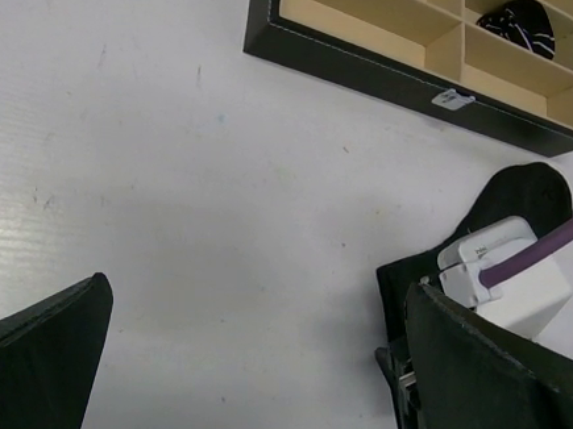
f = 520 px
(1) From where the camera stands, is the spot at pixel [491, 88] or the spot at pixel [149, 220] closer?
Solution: the spot at pixel [149, 220]
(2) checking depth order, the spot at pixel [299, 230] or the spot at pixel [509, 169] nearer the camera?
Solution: the spot at pixel [299, 230]
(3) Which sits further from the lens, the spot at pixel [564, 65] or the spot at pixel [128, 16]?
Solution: the spot at pixel [564, 65]
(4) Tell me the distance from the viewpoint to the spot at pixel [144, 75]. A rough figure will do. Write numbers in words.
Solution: thirty-four centimetres
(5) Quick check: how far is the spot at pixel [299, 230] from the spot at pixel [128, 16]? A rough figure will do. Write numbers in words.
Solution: nineteen centimetres
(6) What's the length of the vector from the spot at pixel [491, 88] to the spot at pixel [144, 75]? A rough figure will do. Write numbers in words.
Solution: thirty-three centimetres
